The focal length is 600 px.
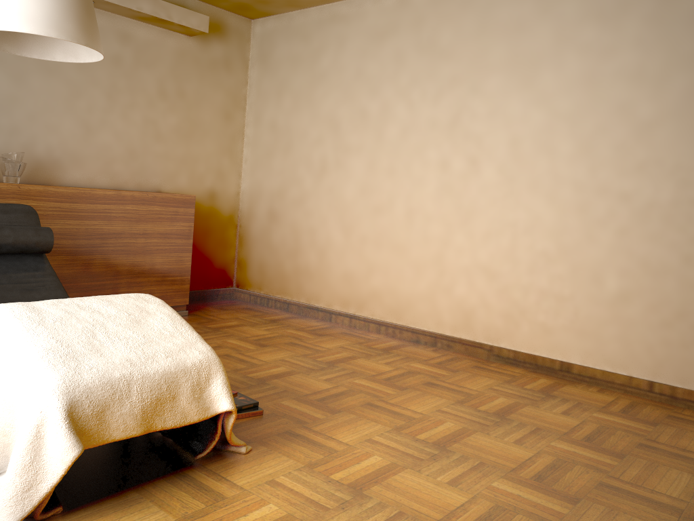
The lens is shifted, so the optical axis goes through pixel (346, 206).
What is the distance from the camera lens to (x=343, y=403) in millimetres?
2753

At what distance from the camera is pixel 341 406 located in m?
2.71

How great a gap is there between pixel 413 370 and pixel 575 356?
3.04 feet

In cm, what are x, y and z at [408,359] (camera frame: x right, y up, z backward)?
(37, -92, -363)

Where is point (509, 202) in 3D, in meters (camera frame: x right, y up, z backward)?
(1.00, 0.03, -3.69)

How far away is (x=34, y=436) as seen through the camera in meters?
1.61

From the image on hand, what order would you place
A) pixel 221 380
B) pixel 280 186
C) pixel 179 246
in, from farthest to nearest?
pixel 280 186, pixel 179 246, pixel 221 380

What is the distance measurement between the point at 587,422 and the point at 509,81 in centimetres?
202

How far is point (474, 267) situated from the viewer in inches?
151

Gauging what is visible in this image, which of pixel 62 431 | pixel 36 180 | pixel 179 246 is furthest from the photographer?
pixel 179 246

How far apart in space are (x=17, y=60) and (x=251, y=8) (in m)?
1.87

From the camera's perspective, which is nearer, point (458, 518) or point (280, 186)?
point (458, 518)

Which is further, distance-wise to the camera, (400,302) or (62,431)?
(400,302)

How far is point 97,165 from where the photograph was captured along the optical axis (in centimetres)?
431

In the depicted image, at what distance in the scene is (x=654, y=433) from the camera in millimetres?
2634

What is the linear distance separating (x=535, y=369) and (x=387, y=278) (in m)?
1.18

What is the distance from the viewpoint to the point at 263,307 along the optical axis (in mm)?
4980

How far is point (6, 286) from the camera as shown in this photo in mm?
2654

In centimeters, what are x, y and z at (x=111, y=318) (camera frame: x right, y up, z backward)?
(-80, -38, -204)

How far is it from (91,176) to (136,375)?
2.81 meters

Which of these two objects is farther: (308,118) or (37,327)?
(308,118)

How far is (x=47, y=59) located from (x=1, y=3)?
42 cm

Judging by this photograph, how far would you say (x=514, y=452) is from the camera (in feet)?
7.61
